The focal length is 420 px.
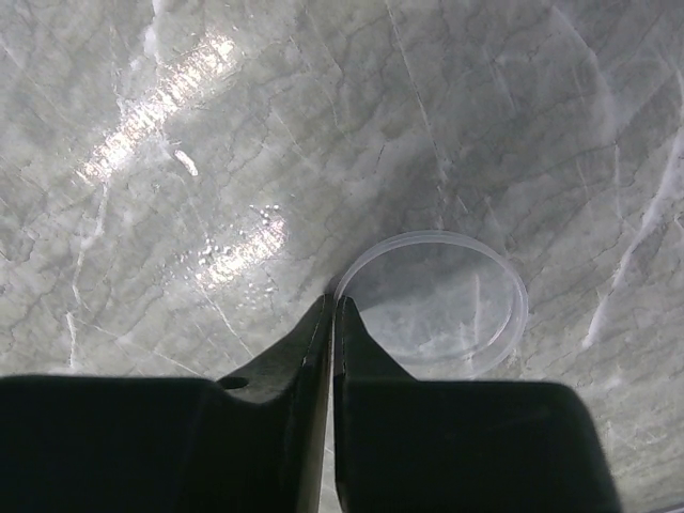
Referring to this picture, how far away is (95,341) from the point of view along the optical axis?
0.17 metres

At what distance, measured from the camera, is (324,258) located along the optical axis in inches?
5.57

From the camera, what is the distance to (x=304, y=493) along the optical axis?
0.07 meters

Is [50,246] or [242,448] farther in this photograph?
[50,246]

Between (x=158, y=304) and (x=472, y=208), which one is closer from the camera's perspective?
(x=472, y=208)

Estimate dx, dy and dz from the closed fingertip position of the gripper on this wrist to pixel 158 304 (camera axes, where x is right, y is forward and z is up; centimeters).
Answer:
(-6.5, 0.5, 0.0)

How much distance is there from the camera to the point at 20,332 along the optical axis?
0.16 m

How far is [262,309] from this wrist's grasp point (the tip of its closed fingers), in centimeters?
2.7

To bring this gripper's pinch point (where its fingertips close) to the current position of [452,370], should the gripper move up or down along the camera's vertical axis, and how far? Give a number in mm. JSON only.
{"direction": "down", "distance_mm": 28}

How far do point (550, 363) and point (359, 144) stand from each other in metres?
0.12

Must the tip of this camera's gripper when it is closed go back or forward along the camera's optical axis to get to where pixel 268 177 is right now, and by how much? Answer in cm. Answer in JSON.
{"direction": "back", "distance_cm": 2.2}

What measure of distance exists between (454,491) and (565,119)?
0.12 metres

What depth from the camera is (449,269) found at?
14.3 cm

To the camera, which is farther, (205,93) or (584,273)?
(584,273)

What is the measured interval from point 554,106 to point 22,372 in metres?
0.22

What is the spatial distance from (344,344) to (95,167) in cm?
9.4

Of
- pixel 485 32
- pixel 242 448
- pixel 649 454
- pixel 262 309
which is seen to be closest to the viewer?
pixel 242 448

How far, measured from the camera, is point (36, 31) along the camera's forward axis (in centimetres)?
10.7

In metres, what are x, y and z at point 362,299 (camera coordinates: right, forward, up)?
(0.005, 0.150, -0.016)

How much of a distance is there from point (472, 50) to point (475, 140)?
0.02 meters

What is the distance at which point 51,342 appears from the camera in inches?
6.56

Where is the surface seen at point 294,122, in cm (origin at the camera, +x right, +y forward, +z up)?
(-1.6, 11.8, 3.7)

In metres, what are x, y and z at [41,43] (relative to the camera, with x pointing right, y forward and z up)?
(-0.081, 0.109, 0.055)

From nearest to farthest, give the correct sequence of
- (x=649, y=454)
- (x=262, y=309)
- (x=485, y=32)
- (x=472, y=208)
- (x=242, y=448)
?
(x=242, y=448) < (x=485, y=32) < (x=472, y=208) < (x=262, y=309) < (x=649, y=454)

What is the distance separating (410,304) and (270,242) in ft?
0.18

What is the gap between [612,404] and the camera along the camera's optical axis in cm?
17.7

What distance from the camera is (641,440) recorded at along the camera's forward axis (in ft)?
0.62
